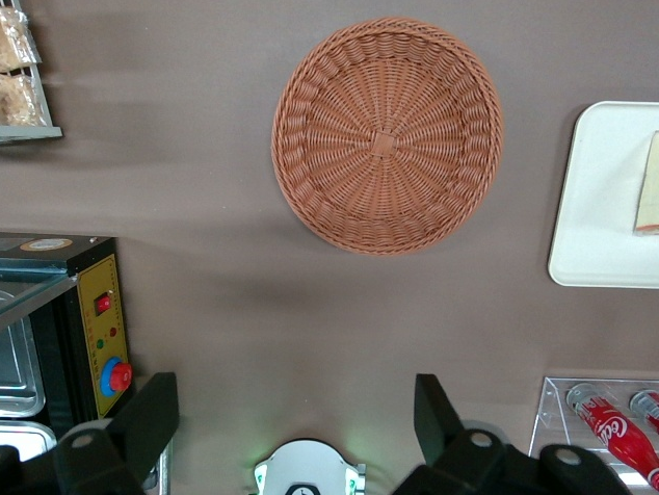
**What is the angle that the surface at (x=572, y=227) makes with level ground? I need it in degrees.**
about 1°

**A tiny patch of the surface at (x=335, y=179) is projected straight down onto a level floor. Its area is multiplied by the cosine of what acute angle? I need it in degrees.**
about 2°

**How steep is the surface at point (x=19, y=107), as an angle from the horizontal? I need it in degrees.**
about 15°

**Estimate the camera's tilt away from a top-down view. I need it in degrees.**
about 17°

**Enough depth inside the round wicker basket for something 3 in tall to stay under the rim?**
no

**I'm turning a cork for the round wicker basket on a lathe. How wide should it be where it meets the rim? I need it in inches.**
about 11 in

